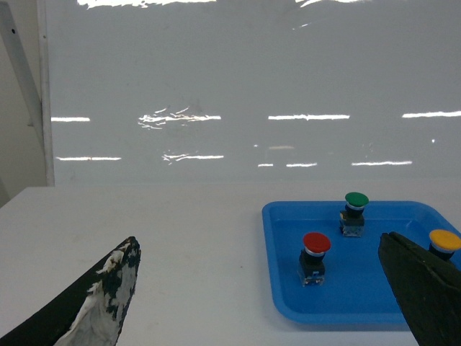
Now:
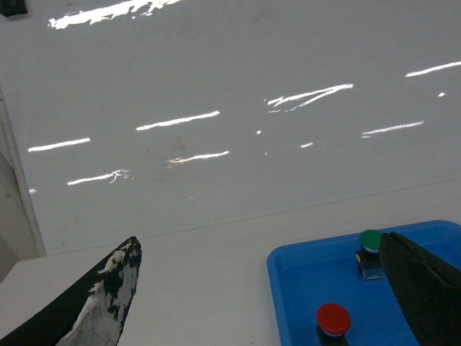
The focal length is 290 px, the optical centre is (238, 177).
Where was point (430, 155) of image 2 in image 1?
[414, 156]
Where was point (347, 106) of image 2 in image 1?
[350, 99]
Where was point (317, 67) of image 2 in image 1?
[329, 61]
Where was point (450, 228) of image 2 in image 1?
[421, 208]
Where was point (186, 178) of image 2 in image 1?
[197, 138]
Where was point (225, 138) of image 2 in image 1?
[239, 108]
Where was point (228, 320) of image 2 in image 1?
[221, 251]
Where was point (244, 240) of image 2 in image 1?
[241, 198]
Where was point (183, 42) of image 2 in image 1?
[217, 17]
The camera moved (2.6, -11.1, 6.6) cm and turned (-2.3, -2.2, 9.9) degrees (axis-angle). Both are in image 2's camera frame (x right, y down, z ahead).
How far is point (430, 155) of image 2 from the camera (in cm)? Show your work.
Same point in image 1: (414, 156)
Lens distortion: small
Corrected for the turn = (414, 156) rotated by (2.3, 2.2, -9.9) degrees = (423, 112)
Shift in y = 112 - 155 = -43 px
Pixels from centre = 112 - 177 = -65 px
Depth = (focal length * move down - pixels from centre * move ahead) / shift = (290 * (-11.1) - (-65) * 6.6) / (-43) = (-3219 - (-429)) / (-43) = -2790 / (-43) = 64.9 cm
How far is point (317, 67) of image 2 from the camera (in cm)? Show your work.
Same point in image 1: (329, 61)
Lens distortion: small
Corrected for the turn = (329, 61) rotated by (2.3, 2.2, -9.9) degrees = (320, 30)
Shift in y = 30 - 67 = -37 px
Pixels from centre = 30 - 177 = -147 px
Depth = (focal length * move down - pixels from centre * move ahead) / shift = (290 * (-11.1) - (-147) * 6.6) / (-37) = (-3219 - (-970.2)) / (-37) = -2248.8 / (-37) = 60.8 cm
